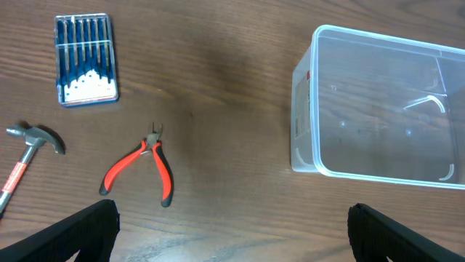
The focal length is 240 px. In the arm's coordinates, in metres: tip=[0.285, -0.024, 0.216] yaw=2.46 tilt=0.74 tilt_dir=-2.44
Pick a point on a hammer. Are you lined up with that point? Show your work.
Hammer: at (36, 137)
Spot straight below the gripper: (203, 202)
Gap right in the picture ≈ -0.208 m
Gap up in the picture ≈ 0.074 m
Picture right, in the arm's axes = (cos(yaw), sin(yaw)) = (cos(2.46), sin(2.46)) = (-0.777, 0.630)
Picture up, in the arm's axes = (-sin(yaw), cos(yaw)) = (-0.630, -0.777)
Move = gap right × picture right + gap up × picture up = -0.208 × (-0.777, 0.630) + 0.074 × (-0.630, -0.777) = (0.115, -0.189) m
New position = tip + move = (0.285, -0.024) + (0.115, -0.189) = (0.400, -0.213) m
Length of the move = √(0.115² + (-0.189)²) = 0.221 m
Lined up (within 0.02 m)? 0.221 ≥ 0.02, so no
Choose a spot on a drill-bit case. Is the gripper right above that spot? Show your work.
Drill-bit case: at (86, 64)
Spot straight below the gripper: (203, 202)
Gap right in the picture ≈ -0.170 m
Gap up in the picture ≈ 0.180 m
Picture right, in the arm's axes = (cos(yaw), sin(yaw)) = (cos(2.46), sin(2.46)) = (-0.777, 0.630)
Picture up, in the arm's axes = (-sin(yaw), cos(yaw)) = (-0.630, -0.777)
Move = gap right × picture right + gap up × picture up = -0.170 × (-0.777, 0.630) + 0.180 × (-0.630, -0.777) = (0.019, -0.247) m
New position = tip + move = (0.285, -0.024) + (0.019, -0.247) = (0.304, -0.271) m
Length of the move = √(0.019² + (-0.247)²) = 0.248 m
Lined up (within 0.02 m)? 0.248 ≥ 0.02, so no
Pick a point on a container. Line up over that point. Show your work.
Container: at (378, 110)
Spot straight below the gripper: (203, 202)
Gap right in the picture ≈ 0.277 m
Gap up in the picture ≈ 0.145 m
Picture right, in the arm's axes = (cos(yaw), sin(yaw)) = (cos(2.46), sin(2.46)) = (-0.777, 0.630)
Picture up, in the arm's axes = (-sin(yaw), cos(yaw)) = (-0.630, -0.777)
Move = gap right × picture right + gap up × picture up = 0.277 × (-0.777, 0.630) + 0.145 × (-0.630, -0.777) = (-0.307, 0.062) m
New position = tip + move = (0.285, -0.024) + (-0.307, 0.062) = (-0.022, 0.038) m
Length of the move = √((-0.307)² + 0.062²) = 0.313 m
Already lined up (within 0.02 m)? 0.313 ≥ 0.02, so no
